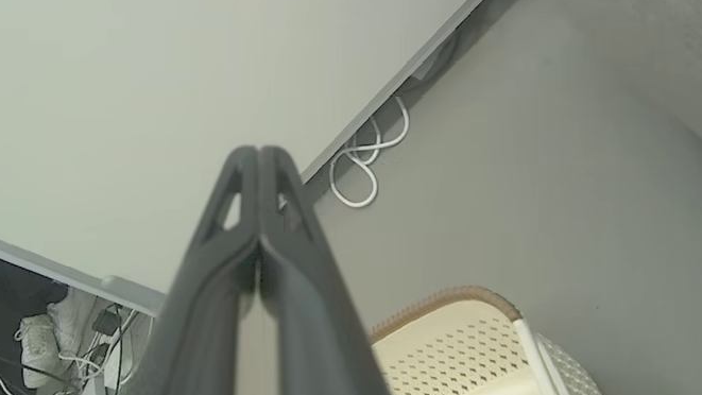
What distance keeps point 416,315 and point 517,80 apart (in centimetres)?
41.1

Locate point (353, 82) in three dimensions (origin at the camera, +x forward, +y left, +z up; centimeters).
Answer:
(83.2, -0.3, 18.6)

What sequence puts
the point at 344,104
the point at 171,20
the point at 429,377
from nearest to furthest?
the point at 429,377, the point at 171,20, the point at 344,104

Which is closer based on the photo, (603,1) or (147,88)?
(603,1)

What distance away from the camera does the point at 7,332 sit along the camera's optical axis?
1609 mm

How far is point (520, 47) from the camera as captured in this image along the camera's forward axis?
783 millimetres

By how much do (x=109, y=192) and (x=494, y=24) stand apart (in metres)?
0.703

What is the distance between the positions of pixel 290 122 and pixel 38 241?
0.524m

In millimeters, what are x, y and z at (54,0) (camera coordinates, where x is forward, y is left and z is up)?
(629, 404, 268)

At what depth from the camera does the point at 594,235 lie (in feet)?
1.977

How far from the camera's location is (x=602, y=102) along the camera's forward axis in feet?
2.151

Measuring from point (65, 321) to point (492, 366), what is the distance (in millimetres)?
1618

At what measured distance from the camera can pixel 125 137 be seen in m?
0.796

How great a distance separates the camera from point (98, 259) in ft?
3.148

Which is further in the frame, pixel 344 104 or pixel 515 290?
pixel 344 104

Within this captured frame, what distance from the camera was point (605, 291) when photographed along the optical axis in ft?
1.873

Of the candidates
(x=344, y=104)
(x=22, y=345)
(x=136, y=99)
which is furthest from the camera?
(x=22, y=345)

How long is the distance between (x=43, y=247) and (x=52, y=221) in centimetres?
7.6

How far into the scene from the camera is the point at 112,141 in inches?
31.30

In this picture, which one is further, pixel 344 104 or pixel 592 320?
pixel 344 104

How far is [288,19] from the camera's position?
2.410 feet

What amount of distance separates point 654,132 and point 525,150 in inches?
5.84

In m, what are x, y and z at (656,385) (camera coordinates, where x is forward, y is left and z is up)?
(0.509, -0.262, -0.161)
